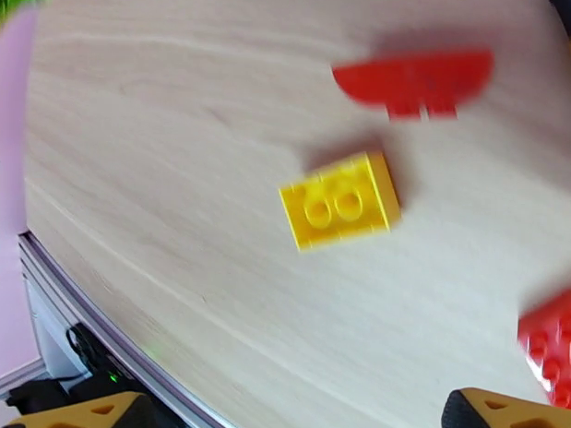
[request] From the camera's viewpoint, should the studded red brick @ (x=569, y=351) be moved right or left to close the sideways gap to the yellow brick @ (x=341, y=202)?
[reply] left
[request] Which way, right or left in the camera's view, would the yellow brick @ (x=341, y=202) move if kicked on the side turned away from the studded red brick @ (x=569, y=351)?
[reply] right
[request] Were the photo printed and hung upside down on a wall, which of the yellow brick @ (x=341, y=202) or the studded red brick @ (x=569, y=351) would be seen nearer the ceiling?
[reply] the studded red brick
